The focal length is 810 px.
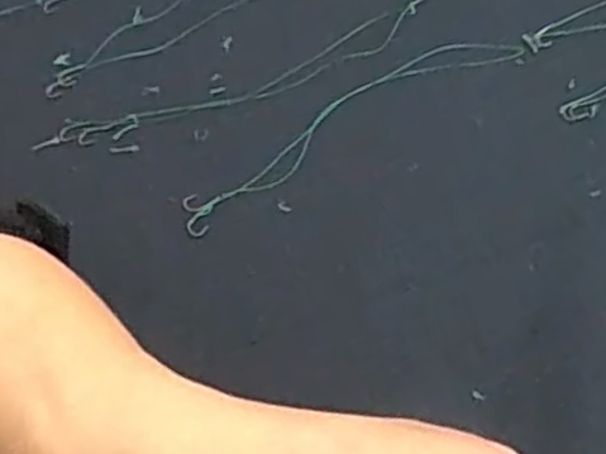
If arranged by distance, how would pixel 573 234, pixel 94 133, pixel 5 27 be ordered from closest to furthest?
pixel 573 234, pixel 94 133, pixel 5 27

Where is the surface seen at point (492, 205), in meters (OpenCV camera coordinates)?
(0.065, -0.007, 0.279)

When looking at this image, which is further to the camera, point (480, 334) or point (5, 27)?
point (5, 27)

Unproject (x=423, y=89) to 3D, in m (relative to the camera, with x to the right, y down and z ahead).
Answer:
(0.047, -0.054, 0.318)

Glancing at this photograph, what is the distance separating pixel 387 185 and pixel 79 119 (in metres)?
0.124

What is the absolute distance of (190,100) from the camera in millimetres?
320

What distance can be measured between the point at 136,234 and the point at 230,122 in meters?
0.060

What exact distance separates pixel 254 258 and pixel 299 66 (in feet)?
0.306

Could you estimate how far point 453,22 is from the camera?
1.106 feet

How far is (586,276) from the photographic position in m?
0.261

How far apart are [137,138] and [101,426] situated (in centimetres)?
17.0

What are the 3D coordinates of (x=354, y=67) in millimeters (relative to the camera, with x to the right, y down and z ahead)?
(21, -64, 324)

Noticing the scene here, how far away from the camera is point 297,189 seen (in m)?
0.291

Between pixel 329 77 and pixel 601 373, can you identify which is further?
pixel 329 77

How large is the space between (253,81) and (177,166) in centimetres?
5.1

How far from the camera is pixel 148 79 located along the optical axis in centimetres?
33.0

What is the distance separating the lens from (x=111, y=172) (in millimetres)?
302

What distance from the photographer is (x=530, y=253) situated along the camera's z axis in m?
0.268

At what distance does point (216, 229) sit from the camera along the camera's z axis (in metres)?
0.284

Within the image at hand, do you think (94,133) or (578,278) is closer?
(578,278)

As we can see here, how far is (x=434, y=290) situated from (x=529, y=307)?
3.0 centimetres

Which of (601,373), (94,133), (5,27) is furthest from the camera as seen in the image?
(5,27)

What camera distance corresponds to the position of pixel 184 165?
0.984ft
